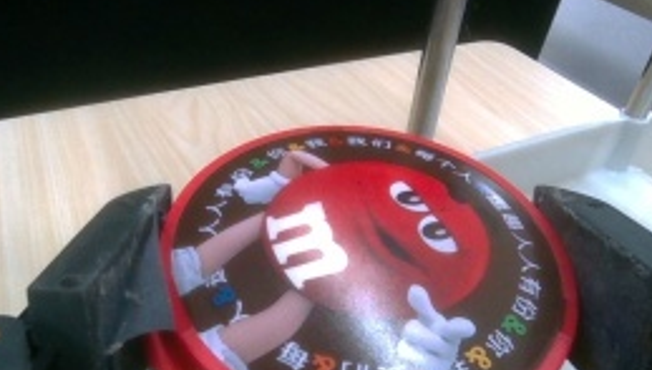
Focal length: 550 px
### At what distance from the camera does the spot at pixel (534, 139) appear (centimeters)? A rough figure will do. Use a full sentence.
The estimated depth of the spot at pixel (534, 139) from the camera is 29cm.

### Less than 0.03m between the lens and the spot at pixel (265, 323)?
no

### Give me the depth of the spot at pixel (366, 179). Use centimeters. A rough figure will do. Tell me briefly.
The spot at pixel (366, 179) is at a depth of 9cm.

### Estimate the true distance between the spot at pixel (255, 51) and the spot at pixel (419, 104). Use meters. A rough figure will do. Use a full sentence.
In the real scene, the spot at pixel (255, 51) and the spot at pixel (419, 104) are separated by 0.61m, point to point.

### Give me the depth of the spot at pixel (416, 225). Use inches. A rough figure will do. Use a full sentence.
Seen from the camera, the spot at pixel (416, 225) lies at a depth of 3in.

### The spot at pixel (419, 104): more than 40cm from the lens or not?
no

